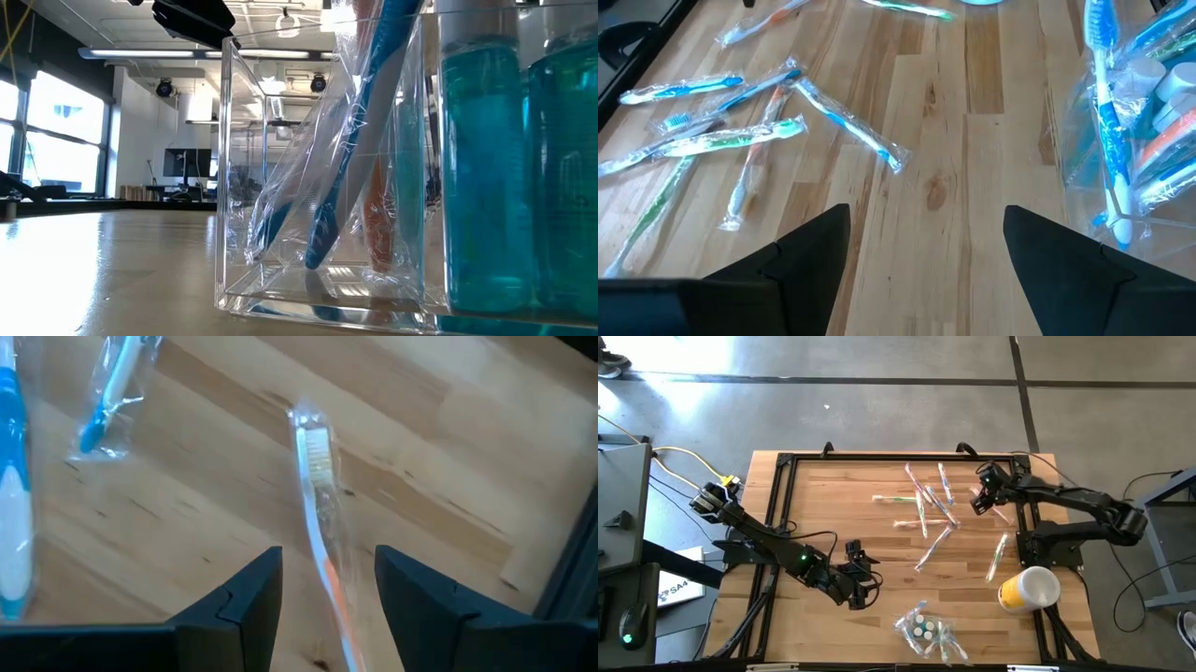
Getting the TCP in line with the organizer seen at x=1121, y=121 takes 130mm to the right and 20mm up.
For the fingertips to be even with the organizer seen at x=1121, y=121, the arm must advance 92mm.
